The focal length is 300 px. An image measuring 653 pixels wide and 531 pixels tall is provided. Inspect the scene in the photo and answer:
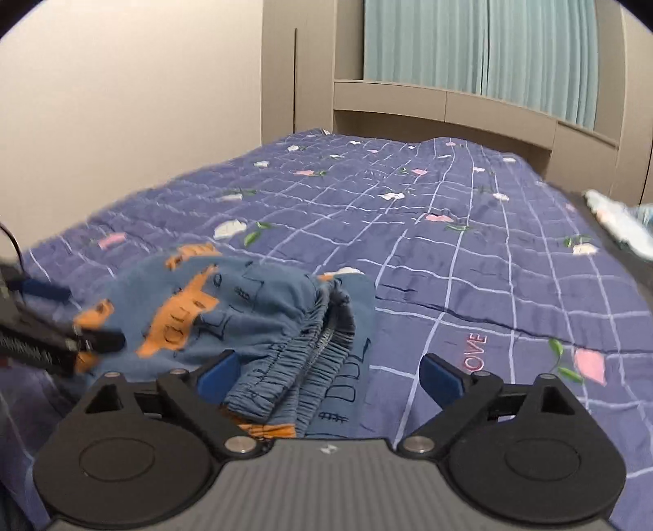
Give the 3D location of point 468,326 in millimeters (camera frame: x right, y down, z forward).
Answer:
(113, 37, 230)

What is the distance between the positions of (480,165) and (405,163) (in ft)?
0.807

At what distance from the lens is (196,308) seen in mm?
191

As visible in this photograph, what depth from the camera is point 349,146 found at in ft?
3.310

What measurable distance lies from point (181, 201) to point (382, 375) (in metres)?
0.489

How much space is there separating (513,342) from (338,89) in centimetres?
190.7

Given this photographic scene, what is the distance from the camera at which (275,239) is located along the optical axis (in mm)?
371

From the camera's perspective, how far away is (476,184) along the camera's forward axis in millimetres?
622

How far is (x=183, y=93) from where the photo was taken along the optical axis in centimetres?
127.0

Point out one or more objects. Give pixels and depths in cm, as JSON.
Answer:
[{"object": "beige cabinet", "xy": [449, 106], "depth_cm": 143.7}, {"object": "elastic waistband", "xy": [310, 347], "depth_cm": 16.0}]

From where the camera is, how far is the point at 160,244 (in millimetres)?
363

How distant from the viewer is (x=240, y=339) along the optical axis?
17.2cm

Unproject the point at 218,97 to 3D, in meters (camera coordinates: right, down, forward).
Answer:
(-0.685, -1.124, 1.504)

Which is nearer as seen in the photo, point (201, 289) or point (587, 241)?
point (201, 289)

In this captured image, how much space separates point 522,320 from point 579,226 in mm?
335

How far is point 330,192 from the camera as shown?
541 mm

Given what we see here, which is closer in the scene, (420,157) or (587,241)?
(587,241)

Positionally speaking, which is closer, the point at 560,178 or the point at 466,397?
the point at 466,397
